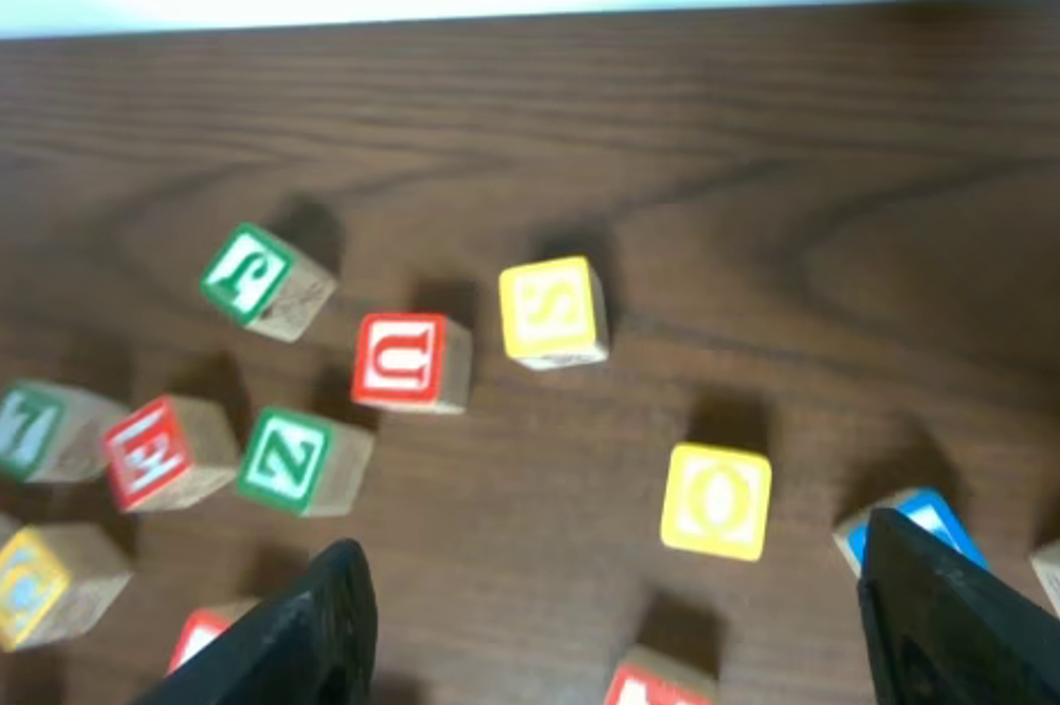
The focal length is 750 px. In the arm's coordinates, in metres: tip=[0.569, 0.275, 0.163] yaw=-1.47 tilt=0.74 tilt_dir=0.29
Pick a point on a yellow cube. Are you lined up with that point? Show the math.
Yellow cube: at (717, 502)
Spot straight below the gripper: (679, 562)
Error right in the picture ≈ 0.014 m
Error up in the picture ≈ 0.018 m
Picture right, in the arm's axes = (cos(yaw), sin(yaw)) = (cos(-1.47), sin(-1.47)) = (0.101, -0.995)
Picture up, in the arm's axes = (-sin(yaw), cos(yaw)) = (0.995, 0.101)
Move = error right × picture right + error up × picture up = 0.014 × (0.101, -0.995) + 0.018 × (0.995, 0.101) = (0.019, -0.012) m
Goal = tip + move = (0.569, 0.275) + (0.019, -0.012) = (0.588, 0.263) m
Length of the move = √(0.019² + (-0.012)²) = 0.022 m
Lined up (within 0.02 m)? 0.022 ≥ 0.02, so no
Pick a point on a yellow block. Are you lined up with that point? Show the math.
Yellow block: at (19, 587)
Spot straight below the gripper: (679, 562)
Error right in the picture ≈ -0.225 m
Error up in the picture ≈ -0.010 m
Picture right, in the arm's axes = (cos(yaw), sin(yaw)) = (cos(-1.47), sin(-1.47)) = (0.101, -0.995)
Picture up, in the arm's axes = (-sin(yaw), cos(yaw)) = (0.995, 0.101)
Move = error right × picture right + error up × picture up = -0.225 × (0.101, -0.995) + (-0.010) × (0.995, 0.101) = (-0.033, 0.223) m
Goal = tip + move = (0.569, 0.275) + (-0.033, 0.223) = (0.536, 0.498) m
Length of the move = √((-0.033)² + 0.223²) = 0.225 m
Lined up (within 0.02 m)? 0.225 ≥ 0.02, so no
